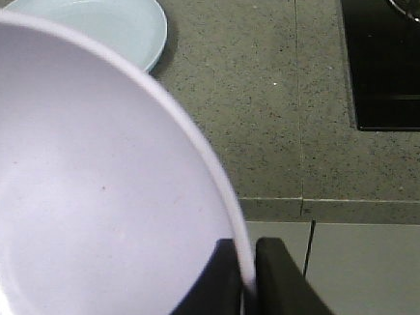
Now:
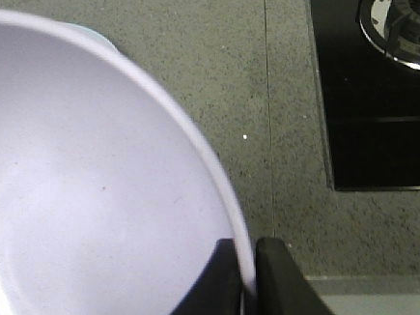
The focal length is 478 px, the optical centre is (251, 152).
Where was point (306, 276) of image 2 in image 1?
[330, 199]
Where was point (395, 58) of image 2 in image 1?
[416, 19]
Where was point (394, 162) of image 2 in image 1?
[412, 107]
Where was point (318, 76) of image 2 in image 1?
[343, 33]
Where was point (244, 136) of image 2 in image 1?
[274, 83]
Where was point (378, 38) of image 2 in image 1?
[400, 0]
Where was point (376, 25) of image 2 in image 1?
out of view
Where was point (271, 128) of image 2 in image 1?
[299, 76]
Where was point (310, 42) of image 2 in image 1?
[336, 4]
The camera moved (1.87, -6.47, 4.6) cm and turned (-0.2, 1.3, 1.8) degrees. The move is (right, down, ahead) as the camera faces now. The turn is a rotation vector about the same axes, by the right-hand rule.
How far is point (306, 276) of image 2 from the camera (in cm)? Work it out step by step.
Same point in image 1: (330, 199)
Lens distortion: small
With the camera's turn undone = (330, 199) rotated by (0.2, -1.3, -1.8) degrees = (320, 195)
Disparity in y = 195 - 276 = -81 px
Pixels from centre = 195 - 152 = 43 px
Depth = (focal length × move down - pixels from centre × move ahead) / disparity = (478 × (-6.47) - 43 × 4.6) / (-81) = (-3092.66 - 197.8) / (-81) = -3290.46 / (-81) = 40.6 cm
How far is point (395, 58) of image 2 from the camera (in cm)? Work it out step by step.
Same point in image 1: (416, 19)
Lens distortion: small
With the camera's turn undone = (416, 19) rotated by (0.2, -1.3, -1.8) degrees = (400, 13)
Disparity in y = 13 - 58 = -45 px
Pixels from centre = 13 - 152 = -139 px
Depth = (focal length × move down - pixels from centre × move ahead) / disparity = (478 × (-6.47) - (-139) × 4.6) / (-45) = (-3092.66 - (-639.4)) / (-45) = -2453.26 / (-45) = 54.5 cm
